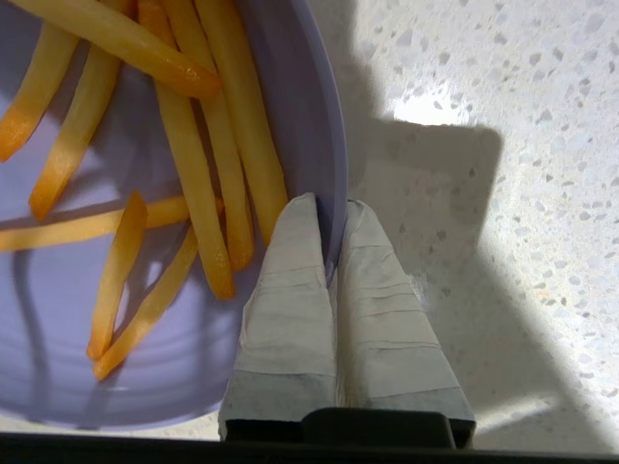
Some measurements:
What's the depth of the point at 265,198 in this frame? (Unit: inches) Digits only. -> 5.4
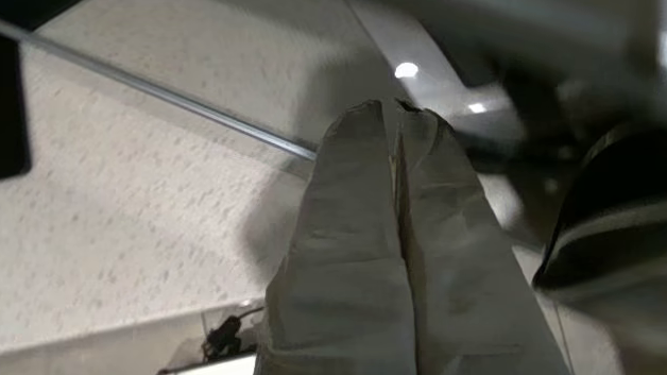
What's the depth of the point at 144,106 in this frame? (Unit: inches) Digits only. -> 15.3
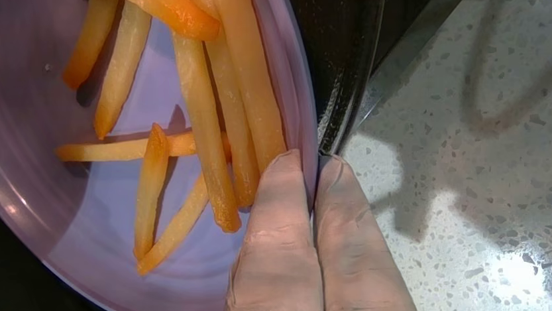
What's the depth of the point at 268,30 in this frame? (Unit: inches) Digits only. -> 4.6
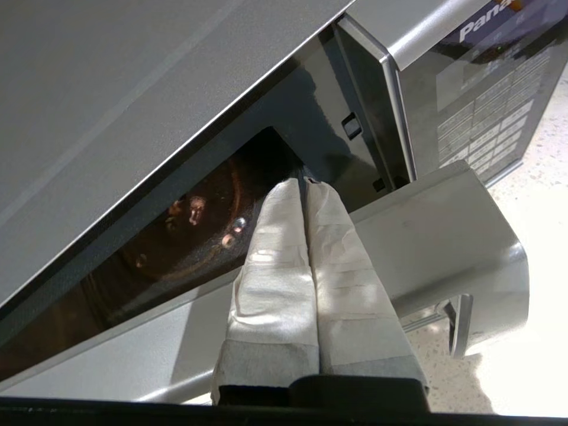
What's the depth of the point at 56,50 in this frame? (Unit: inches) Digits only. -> 7.3
